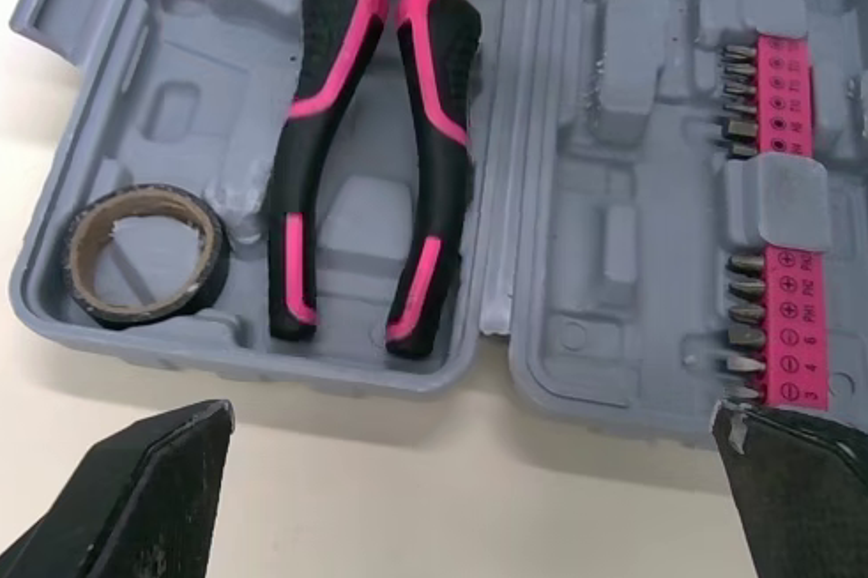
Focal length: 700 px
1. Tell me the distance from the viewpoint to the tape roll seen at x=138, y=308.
Approx. 176 millimetres.
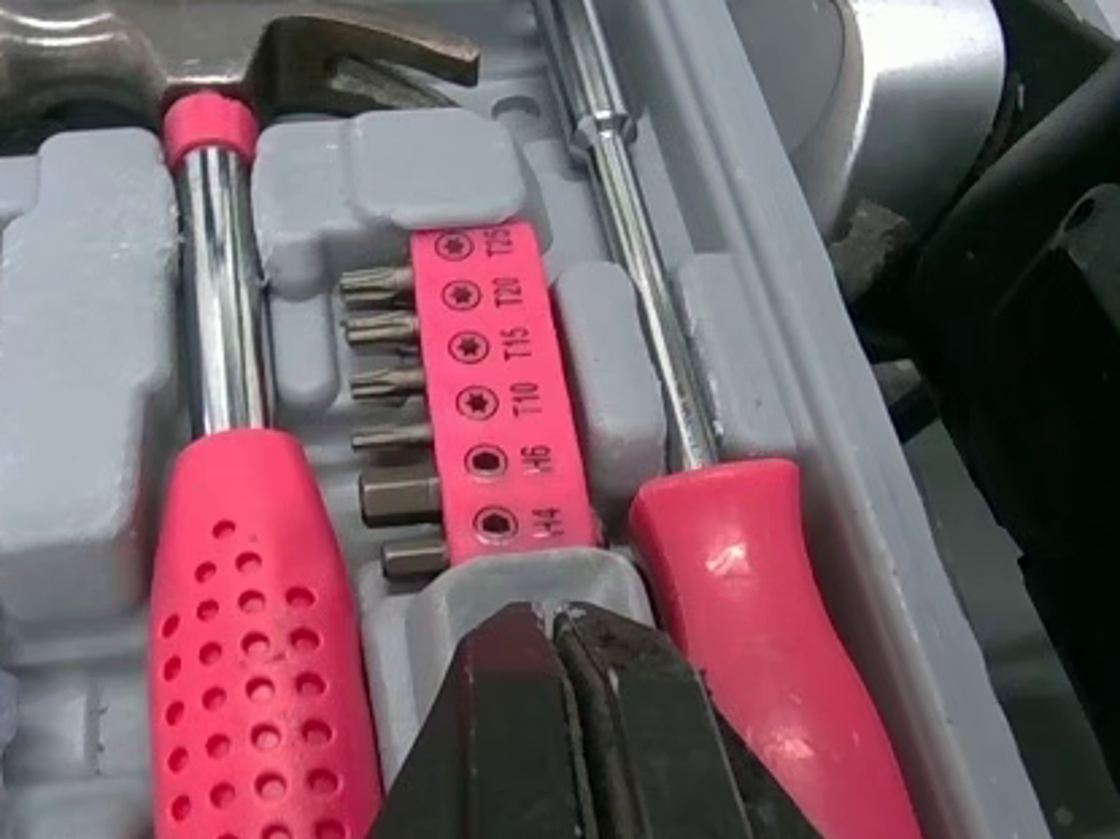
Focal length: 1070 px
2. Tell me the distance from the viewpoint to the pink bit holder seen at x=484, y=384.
Approx. 117 millimetres.
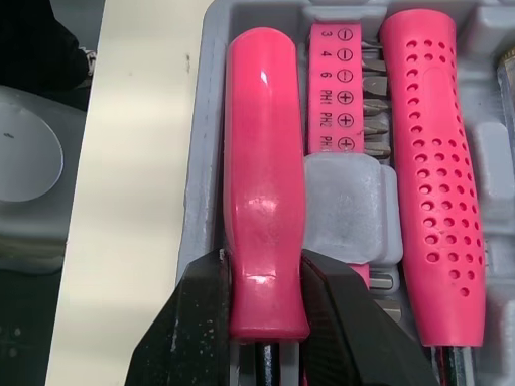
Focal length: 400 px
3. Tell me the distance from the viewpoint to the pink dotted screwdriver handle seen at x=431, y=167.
Approx. 107 millimetres.
